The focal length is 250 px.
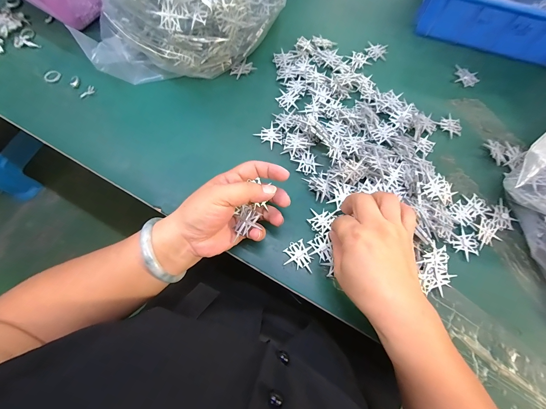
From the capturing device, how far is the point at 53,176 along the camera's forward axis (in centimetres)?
103.8

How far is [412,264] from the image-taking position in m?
0.23

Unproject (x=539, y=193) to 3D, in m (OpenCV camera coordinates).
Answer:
(0.318, -0.013, 0.300)

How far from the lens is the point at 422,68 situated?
0.39 metres

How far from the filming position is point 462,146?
34.5 centimetres

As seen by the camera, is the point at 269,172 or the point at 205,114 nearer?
the point at 269,172

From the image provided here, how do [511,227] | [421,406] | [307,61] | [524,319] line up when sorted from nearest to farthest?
[421,406] < [524,319] < [511,227] < [307,61]

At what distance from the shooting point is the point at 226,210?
0.760ft

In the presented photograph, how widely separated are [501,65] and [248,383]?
547 mm

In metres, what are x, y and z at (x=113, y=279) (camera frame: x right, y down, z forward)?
(-0.151, 0.071, 0.238)

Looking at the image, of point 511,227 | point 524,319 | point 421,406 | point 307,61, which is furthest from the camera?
point 307,61

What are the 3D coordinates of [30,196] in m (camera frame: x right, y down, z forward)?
(-1.015, -0.032, 1.052)

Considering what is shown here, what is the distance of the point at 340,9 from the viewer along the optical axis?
558 millimetres

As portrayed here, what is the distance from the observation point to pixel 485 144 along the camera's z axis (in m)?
0.34

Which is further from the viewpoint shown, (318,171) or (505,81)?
(505,81)

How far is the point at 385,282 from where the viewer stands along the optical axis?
0.21 metres

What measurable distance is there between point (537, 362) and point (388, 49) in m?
0.44

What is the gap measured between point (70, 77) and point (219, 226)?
34.6 cm

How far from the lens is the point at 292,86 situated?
0.37 m

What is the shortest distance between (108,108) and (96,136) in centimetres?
5.2

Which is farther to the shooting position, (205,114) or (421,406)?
(205,114)

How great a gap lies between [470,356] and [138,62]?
1.833ft

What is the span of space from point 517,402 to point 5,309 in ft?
1.68
